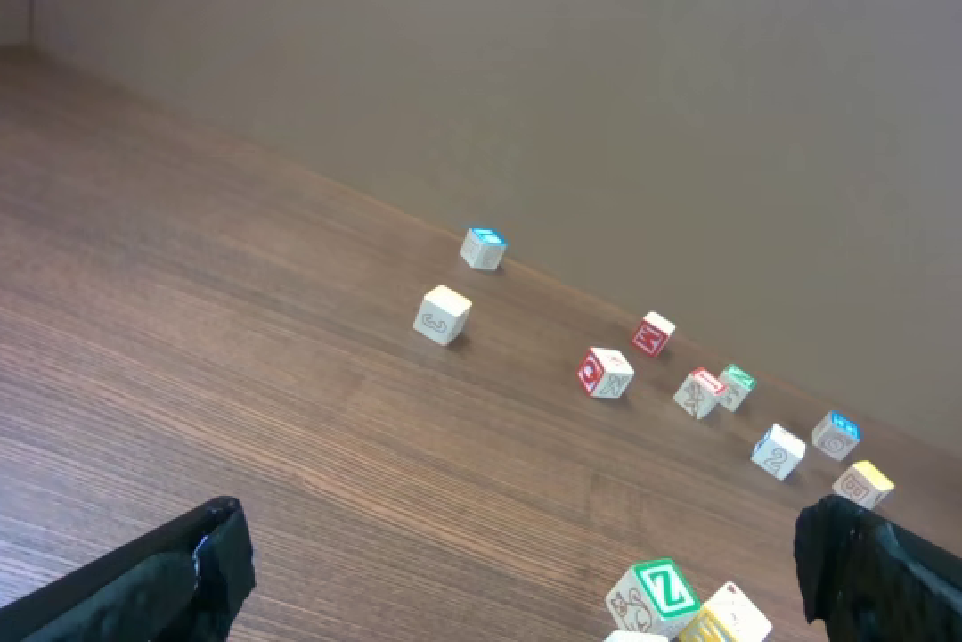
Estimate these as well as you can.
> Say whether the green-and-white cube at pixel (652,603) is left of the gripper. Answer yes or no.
no
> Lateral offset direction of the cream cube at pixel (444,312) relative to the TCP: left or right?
left
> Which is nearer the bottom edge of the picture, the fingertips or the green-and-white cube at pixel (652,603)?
the green-and-white cube at pixel (652,603)
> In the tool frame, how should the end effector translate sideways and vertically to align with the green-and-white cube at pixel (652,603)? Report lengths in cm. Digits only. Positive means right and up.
5.9, -17.4
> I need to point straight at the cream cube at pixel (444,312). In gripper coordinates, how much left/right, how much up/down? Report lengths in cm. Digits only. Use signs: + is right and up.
-6.6, -11.0
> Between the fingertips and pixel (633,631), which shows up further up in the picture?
the fingertips
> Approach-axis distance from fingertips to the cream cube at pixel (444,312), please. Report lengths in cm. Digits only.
31.9
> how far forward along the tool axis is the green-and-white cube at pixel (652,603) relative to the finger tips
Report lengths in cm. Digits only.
12.2
